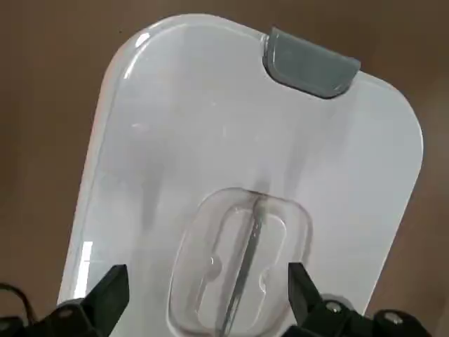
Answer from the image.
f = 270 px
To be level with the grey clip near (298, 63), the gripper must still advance 33 mm.
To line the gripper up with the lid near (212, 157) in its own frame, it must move 59 mm up.
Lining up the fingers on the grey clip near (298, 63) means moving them 55 mm right and 120 mm up.
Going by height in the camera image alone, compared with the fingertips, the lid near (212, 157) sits higher.
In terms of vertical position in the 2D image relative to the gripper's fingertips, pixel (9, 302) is further down.
